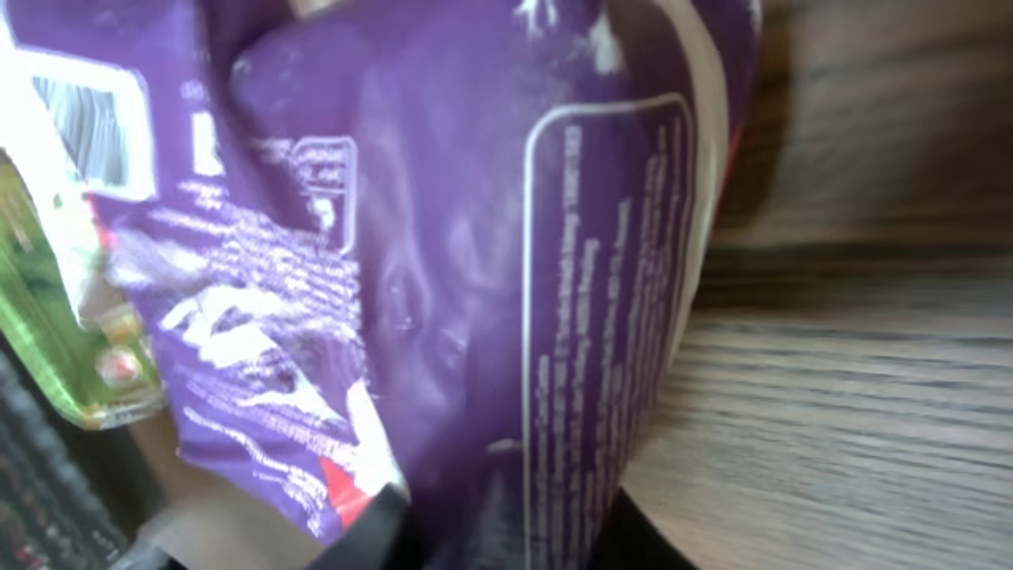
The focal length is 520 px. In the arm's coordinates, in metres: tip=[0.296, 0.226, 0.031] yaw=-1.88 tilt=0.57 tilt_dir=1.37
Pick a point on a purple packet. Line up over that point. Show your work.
Purple packet: at (409, 246)
Where the gripper would land: (596, 355)
Error right in the image: about -0.003 m
Error up in the image: about 0.051 m
Image right, in the arm's axes = (cos(yaw), sin(yaw)) = (cos(-1.88), sin(-1.88)) = (-0.304, -0.953)
Image up, in the arm's axes = (-sin(yaw), cos(yaw)) = (0.953, -0.304)
Move = error right * image right + error up * image up = -0.003 * (-0.304, -0.953) + 0.051 * (0.953, -0.304) = (0.050, -0.013) m
New position = tip + move = (0.296, 0.226) + (0.050, -0.013) = (0.346, 0.213) m
Distance to move = sqrt(0.050^2 + (-0.013)^2) = 0.052 m
Already lined up (within 0.02 m)? 0.052 >= 0.02, so no
